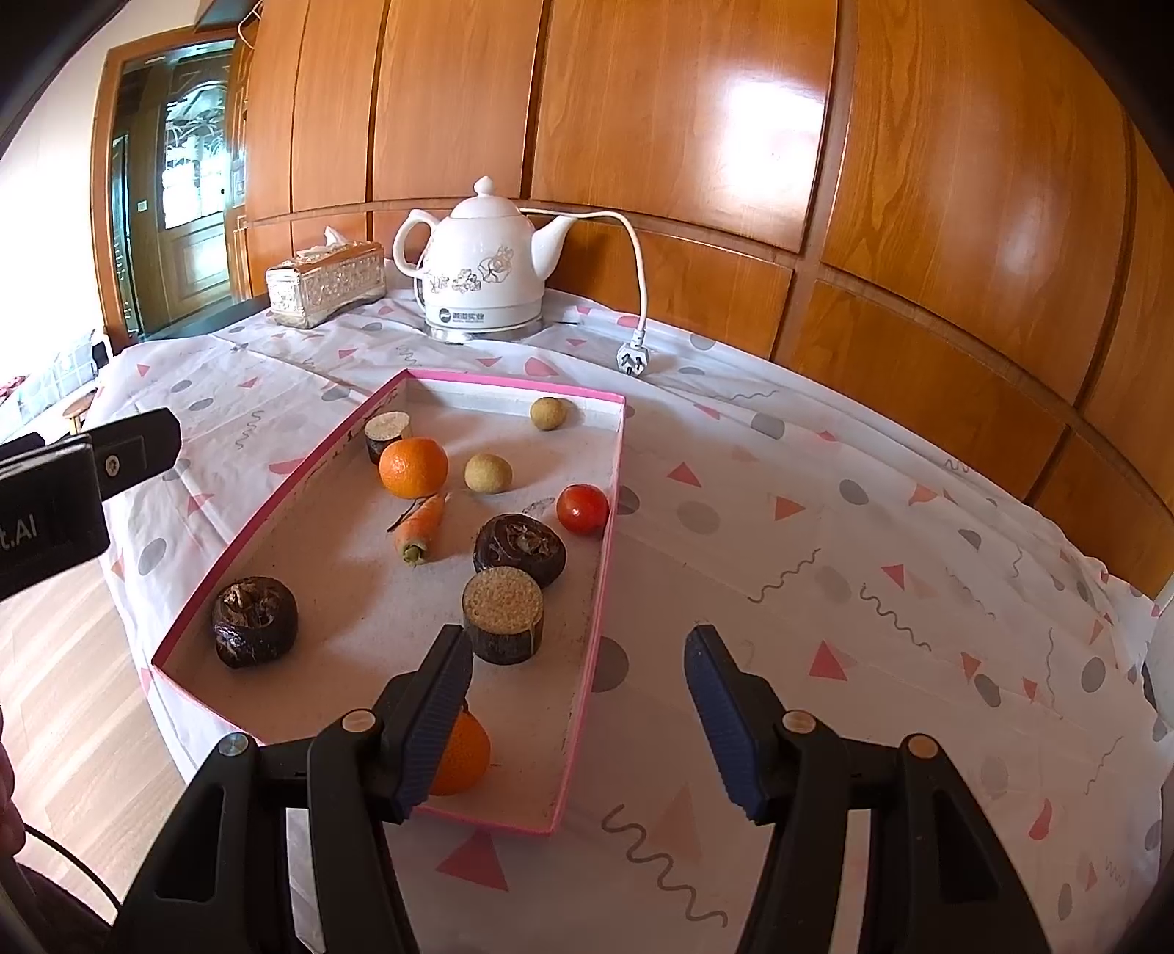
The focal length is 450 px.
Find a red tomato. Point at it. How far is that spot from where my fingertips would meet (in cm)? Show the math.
Where the fingertips would meet: pixel (580, 636), depth ≈ 12.9 cm
Red tomato: pixel (580, 508), depth ≈ 24.5 cm
Ahead = object depth − fingertip depth = 24.5 − 12.9 = 11.6 cm
Right of the fingertips ≈ 0.1 cm
Down from the fingertips ≈ -3.9 cm
Total distance = √(ahead² + right² + down²) = √(11.6² + 0.1² + (-3.9)²) = 12.2 cm
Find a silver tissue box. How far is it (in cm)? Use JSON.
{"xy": [323, 279], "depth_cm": 51.4}
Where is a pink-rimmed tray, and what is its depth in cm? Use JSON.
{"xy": [373, 614], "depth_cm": 20.0}
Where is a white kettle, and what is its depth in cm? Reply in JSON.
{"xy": [486, 266], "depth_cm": 42.9}
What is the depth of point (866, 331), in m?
0.391
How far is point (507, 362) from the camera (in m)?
0.425
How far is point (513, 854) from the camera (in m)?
0.129
